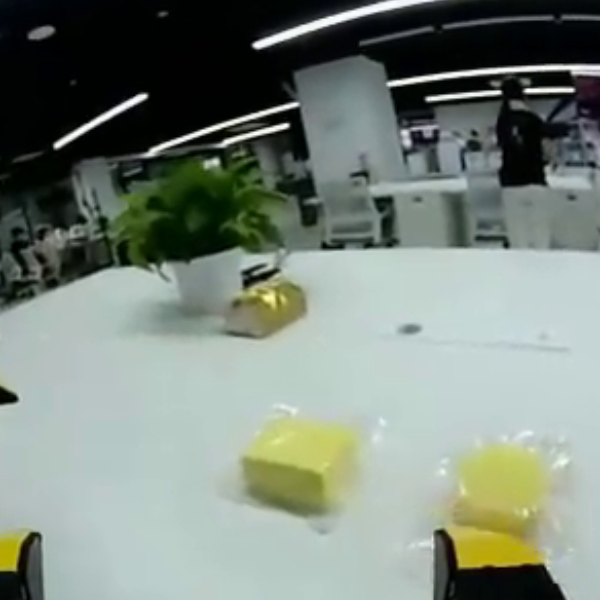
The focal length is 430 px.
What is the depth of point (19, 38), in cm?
267.8
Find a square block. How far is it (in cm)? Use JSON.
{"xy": [298, 463], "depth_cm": 34.5}
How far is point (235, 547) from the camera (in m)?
0.325
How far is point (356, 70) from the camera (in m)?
4.572
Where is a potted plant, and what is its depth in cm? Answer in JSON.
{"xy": [194, 220], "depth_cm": 78.8}
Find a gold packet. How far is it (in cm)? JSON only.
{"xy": [266, 303], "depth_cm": 74.5}
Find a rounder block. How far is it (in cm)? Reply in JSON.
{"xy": [502, 481], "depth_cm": 26.4}
